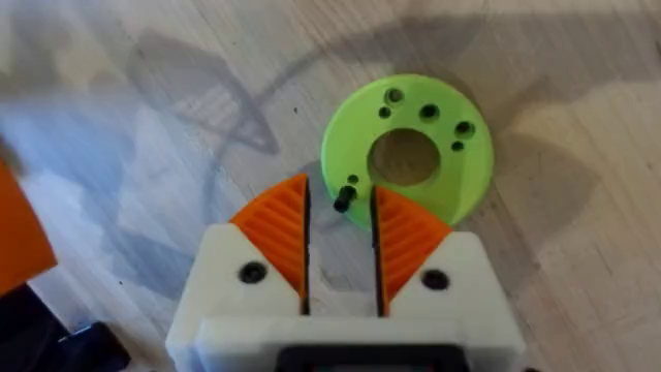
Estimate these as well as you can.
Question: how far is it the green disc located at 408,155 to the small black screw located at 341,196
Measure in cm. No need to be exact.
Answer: approx 4 cm

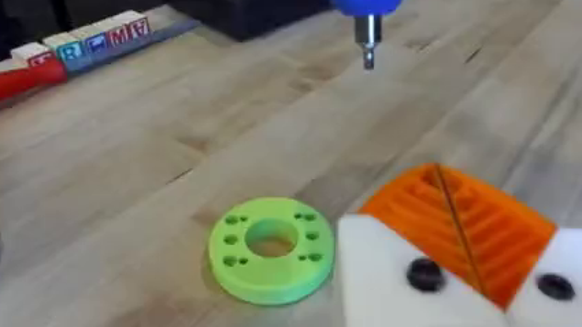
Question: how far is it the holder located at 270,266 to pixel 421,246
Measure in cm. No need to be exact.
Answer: approx 23 cm

